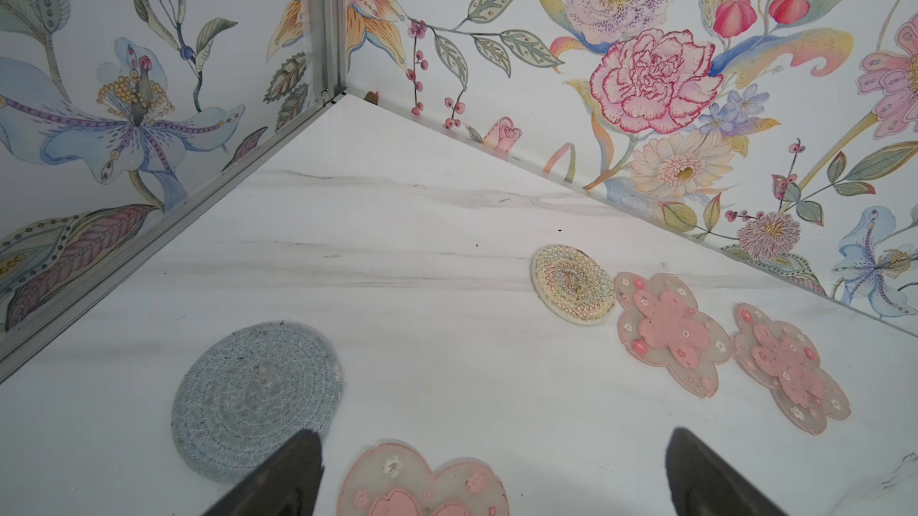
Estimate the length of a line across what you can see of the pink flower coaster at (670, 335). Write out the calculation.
Actual size ≈ 14.5 cm
Opposite edges: (616, 292), (726, 361)
Apparent size = √((726 - 616)² + (361 - 292)²) = 130 px
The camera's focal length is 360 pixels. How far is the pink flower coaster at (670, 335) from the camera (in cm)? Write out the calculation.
Depth = focal length · actual size / apparent size = 360 · 14.5 / 130 = 40.2 cm
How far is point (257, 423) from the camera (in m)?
0.252
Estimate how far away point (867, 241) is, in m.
0.550
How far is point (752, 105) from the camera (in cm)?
46.9
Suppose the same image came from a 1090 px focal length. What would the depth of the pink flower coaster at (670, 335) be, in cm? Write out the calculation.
Depth = focal length · actual size / apparent size = 1090 · 14.5 / 130 = 121.6 cm
